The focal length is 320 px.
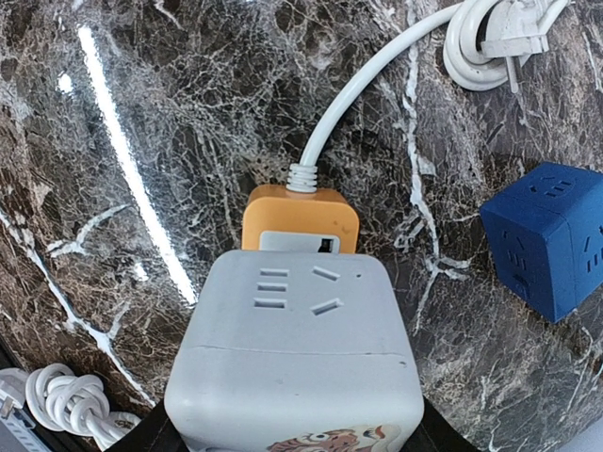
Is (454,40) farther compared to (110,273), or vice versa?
(110,273)

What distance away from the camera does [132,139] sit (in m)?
0.149

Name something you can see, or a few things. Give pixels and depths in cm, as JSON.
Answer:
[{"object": "grey cube adapter plug", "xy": [297, 358], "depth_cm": 6.3}]

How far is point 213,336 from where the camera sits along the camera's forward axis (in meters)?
0.068

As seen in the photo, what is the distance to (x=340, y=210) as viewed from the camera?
131 mm

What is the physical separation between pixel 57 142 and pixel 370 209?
0.587 feet

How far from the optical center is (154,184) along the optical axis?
0.511 ft

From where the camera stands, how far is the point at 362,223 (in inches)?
6.53

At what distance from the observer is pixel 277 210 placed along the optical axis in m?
0.129

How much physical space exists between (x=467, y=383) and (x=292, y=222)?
20.0cm

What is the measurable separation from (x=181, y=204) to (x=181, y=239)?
0.062 ft

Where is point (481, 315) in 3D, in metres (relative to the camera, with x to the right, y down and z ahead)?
(0.128, 0.060, 0.188)

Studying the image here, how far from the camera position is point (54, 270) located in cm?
16.8

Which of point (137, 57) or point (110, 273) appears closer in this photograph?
point (137, 57)

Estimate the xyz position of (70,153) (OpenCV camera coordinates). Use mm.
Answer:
(-124, -41, 148)

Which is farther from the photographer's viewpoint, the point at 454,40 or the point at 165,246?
the point at 165,246

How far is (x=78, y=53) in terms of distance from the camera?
0.434 ft

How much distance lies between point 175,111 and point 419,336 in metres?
0.194
